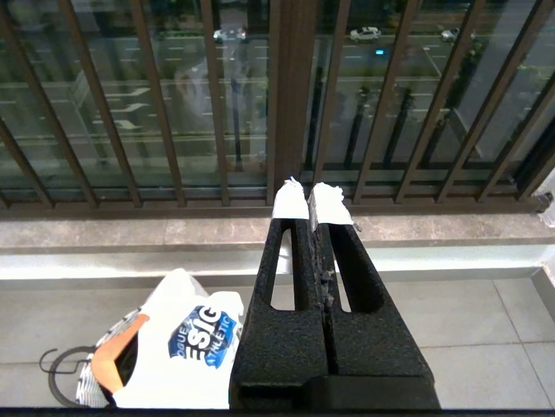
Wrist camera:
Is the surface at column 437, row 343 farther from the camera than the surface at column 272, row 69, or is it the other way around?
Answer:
The surface at column 437, row 343
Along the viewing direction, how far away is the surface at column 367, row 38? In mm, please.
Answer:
Roughly 737mm
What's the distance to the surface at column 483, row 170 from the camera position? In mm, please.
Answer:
Roughly 1038mm
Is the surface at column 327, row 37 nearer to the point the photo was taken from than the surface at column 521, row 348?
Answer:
Yes
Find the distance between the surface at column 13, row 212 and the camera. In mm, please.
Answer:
Roughly 1063mm
